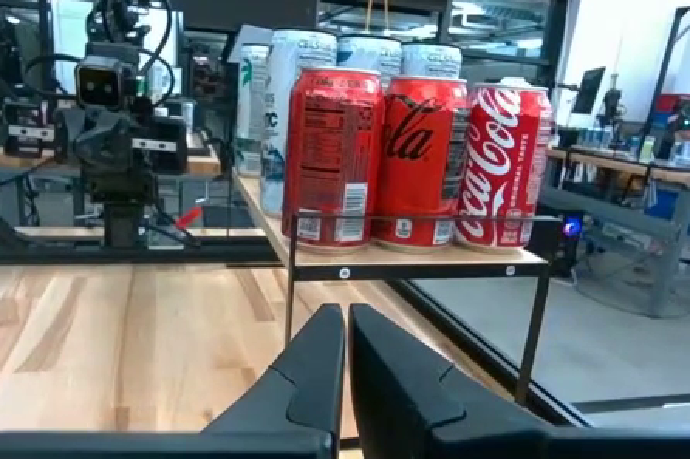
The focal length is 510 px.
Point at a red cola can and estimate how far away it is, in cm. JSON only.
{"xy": [511, 130], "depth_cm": 36.6}
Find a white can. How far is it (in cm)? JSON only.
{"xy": [430, 61], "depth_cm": 43.4}
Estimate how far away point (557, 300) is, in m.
2.77
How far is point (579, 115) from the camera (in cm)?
365.9
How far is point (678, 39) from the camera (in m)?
3.59
